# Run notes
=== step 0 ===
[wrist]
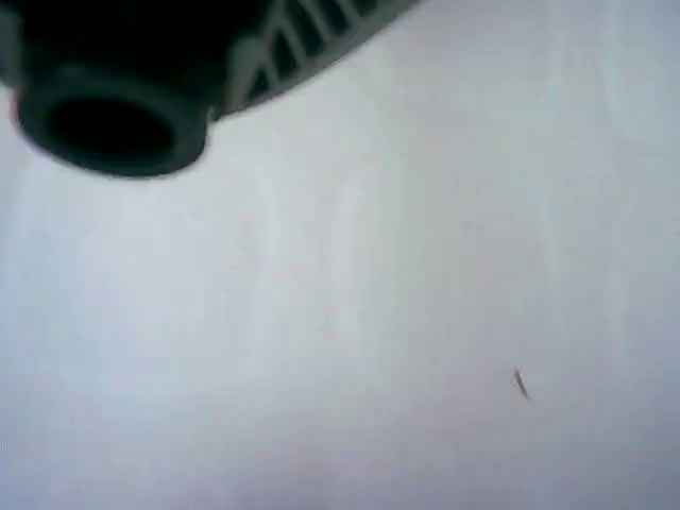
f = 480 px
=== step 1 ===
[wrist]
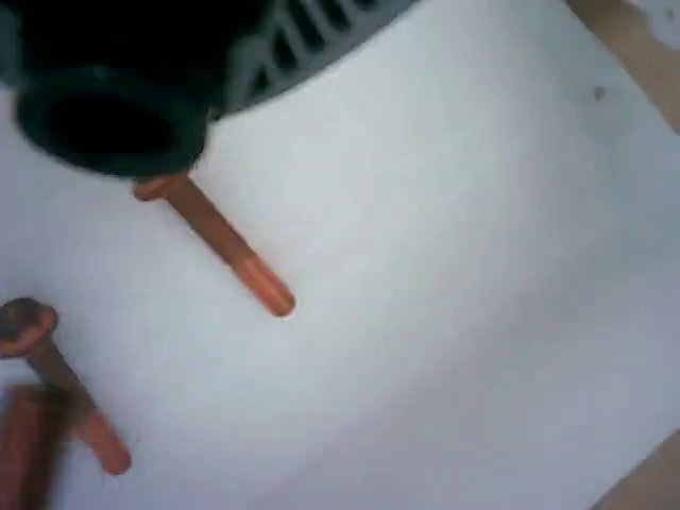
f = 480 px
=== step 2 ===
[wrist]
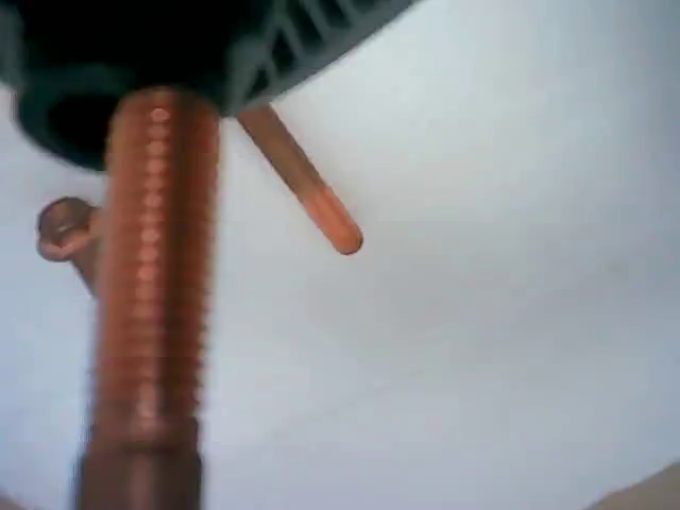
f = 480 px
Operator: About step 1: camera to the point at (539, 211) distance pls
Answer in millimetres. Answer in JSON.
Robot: {"value_mm": 255}
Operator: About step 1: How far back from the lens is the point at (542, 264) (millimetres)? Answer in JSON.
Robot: {"value_mm": 258}
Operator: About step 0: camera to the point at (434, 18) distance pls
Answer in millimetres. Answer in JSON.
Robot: {"value_mm": 207}
